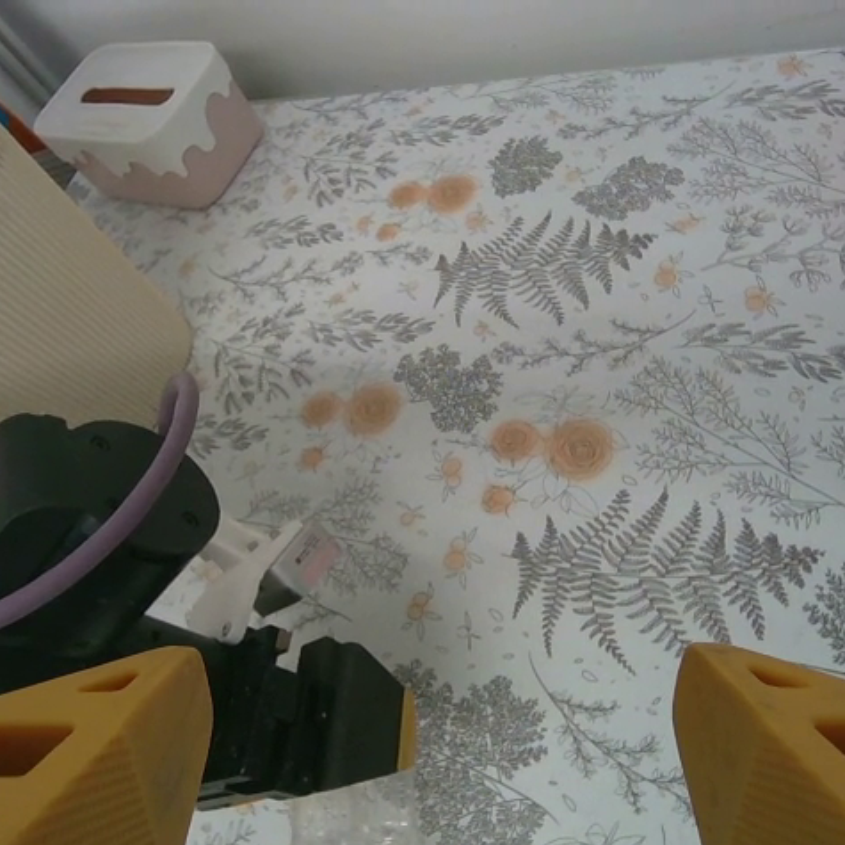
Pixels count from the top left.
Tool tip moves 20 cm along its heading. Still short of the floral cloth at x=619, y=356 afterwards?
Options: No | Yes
Yes
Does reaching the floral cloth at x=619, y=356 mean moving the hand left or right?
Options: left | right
right
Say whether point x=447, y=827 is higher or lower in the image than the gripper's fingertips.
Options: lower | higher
lower
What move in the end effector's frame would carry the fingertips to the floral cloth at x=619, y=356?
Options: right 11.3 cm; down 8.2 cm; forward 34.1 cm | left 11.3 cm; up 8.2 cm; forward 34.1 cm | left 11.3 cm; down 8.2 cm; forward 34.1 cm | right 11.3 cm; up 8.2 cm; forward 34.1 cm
right 11.3 cm; down 8.2 cm; forward 34.1 cm
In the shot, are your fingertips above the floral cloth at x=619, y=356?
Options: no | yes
no
